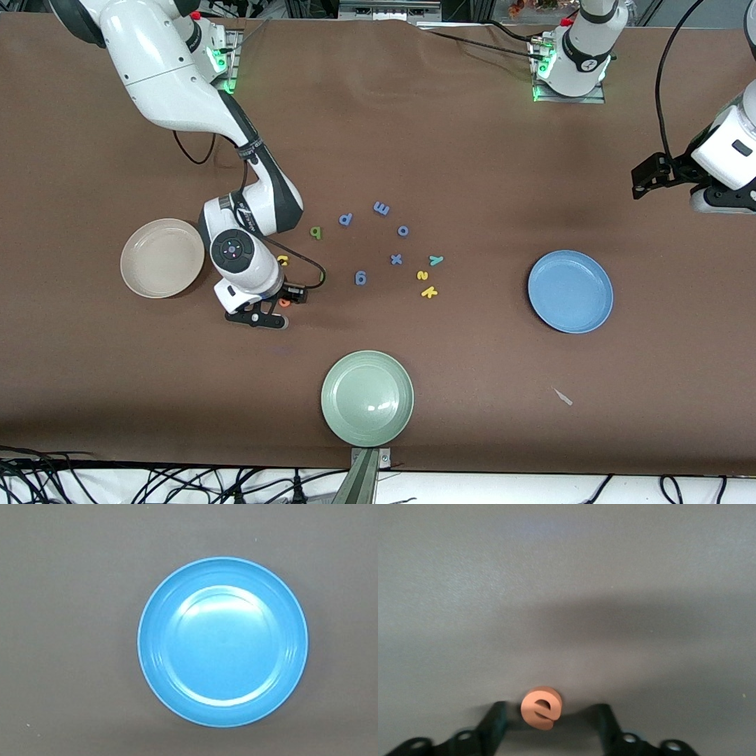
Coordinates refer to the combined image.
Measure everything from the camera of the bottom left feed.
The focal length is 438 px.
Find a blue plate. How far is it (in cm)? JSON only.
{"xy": [223, 640], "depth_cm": 52.2}
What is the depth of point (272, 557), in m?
0.518
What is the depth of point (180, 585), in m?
0.510
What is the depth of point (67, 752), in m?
0.545
